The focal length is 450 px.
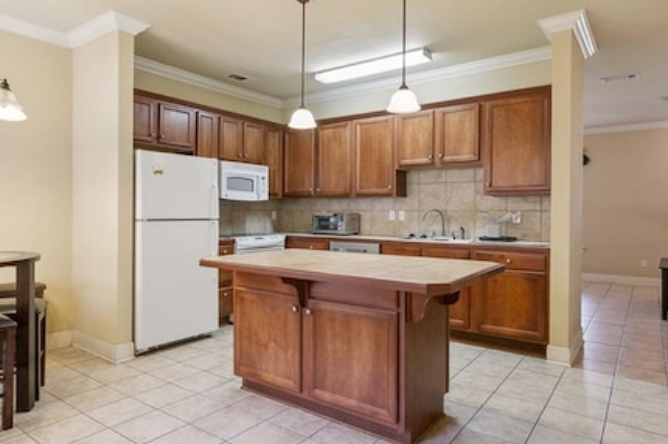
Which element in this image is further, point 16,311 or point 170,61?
point 170,61

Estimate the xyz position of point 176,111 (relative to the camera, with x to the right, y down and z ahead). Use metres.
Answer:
(-1.60, -1.12, 4.43)

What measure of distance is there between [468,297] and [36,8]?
434 cm

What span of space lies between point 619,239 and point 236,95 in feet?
21.9

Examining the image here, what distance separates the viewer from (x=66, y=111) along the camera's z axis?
384 cm

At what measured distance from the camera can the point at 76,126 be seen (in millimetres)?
3856

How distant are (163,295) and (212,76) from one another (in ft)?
8.52

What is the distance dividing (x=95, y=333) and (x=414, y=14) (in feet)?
12.1

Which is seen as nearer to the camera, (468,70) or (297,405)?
(297,405)

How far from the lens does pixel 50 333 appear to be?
377cm

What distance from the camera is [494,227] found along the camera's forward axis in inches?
188

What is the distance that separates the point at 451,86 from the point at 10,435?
4.76 m

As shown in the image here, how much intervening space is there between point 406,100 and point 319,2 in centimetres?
113

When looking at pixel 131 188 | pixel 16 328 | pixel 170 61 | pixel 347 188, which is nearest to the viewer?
pixel 16 328

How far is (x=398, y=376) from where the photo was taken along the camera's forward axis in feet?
7.74

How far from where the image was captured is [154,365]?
138 inches

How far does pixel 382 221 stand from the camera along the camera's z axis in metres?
5.53

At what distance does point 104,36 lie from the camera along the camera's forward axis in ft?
11.8

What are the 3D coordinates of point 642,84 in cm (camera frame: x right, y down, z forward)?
(356, -160, 557)

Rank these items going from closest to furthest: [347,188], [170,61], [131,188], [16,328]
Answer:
[16,328], [131,188], [170,61], [347,188]

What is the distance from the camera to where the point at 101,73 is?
11.9ft

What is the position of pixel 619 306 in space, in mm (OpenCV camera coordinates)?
(3631, 1085, 6137)

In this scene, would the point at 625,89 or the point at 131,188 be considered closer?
the point at 131,188
